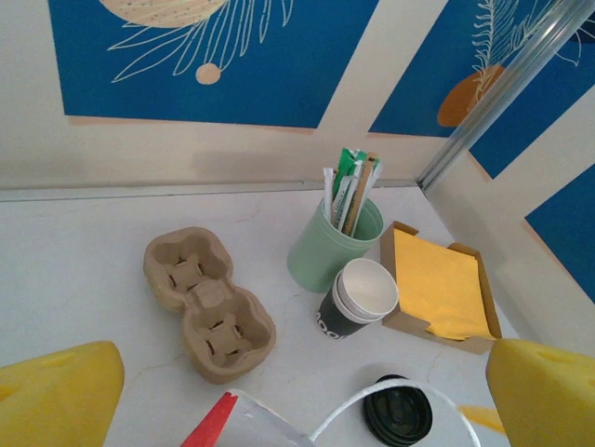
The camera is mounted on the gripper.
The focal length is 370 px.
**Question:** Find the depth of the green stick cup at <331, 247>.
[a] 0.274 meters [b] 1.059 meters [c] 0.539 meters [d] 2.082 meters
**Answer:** [c] 0.539 meters

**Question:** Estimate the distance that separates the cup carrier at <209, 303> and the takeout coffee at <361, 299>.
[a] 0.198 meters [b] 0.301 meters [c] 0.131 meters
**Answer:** [a] 0.198 meters

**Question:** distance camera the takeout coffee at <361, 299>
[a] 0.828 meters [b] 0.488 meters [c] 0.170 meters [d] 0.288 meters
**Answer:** [b] 0.488 meters

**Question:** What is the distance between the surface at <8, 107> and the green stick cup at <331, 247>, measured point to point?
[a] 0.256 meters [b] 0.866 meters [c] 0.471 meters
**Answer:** [c] 0.471 meters

